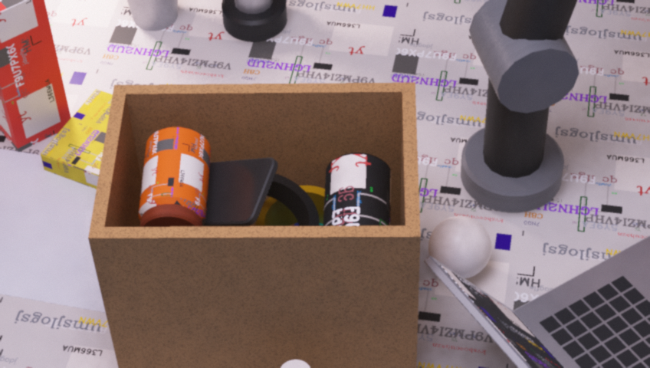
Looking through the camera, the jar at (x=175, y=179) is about 1.36 m away.
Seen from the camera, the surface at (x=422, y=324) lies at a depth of 1.50 m.
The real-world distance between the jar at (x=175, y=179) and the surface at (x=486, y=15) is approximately 0.37 m.
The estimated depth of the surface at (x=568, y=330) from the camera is 1.47 m.
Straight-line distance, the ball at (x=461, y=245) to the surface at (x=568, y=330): 0.14 m.
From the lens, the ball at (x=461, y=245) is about 1.49 m away.
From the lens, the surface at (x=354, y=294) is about 1.35 m away.
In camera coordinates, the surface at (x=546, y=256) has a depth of 1.55 m.
